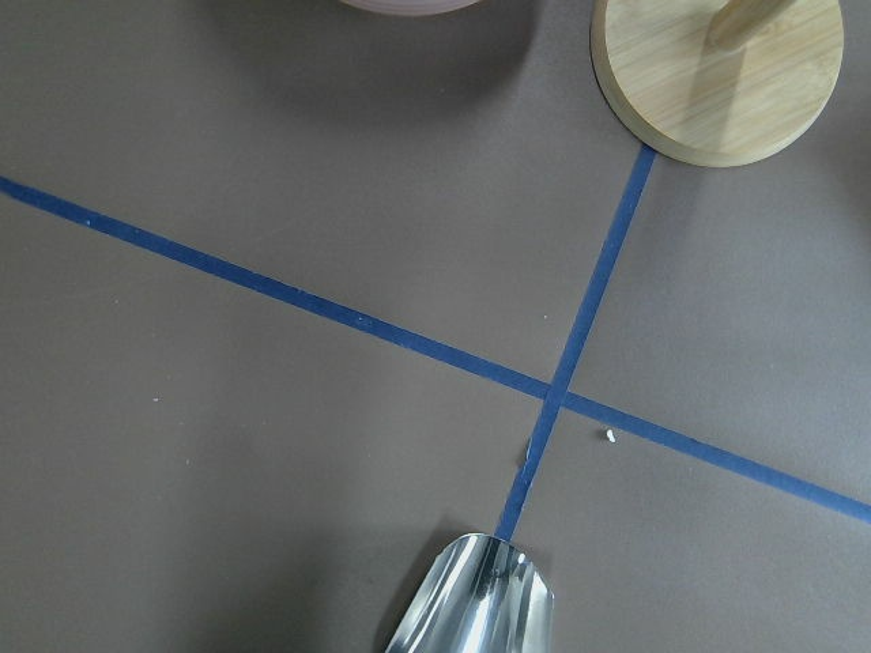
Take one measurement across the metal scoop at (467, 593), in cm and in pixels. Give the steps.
Real span ≈ 7.7 cm
Endpoints: (417, 593), (551, 593)
Apparent span = 551 − 417 = 134 px
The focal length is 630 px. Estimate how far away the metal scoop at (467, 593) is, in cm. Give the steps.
Depth = focal length × real span / apparent span = 630 × 7.7 / 134 = 36.2 cm
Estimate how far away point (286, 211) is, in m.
0.364
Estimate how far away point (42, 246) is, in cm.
35.7
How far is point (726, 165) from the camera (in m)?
0.375
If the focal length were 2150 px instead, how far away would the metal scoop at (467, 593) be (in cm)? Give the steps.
Depth = focal length × real span / apparent span = 2150 × 7.7 / 134 = 123.5 cm
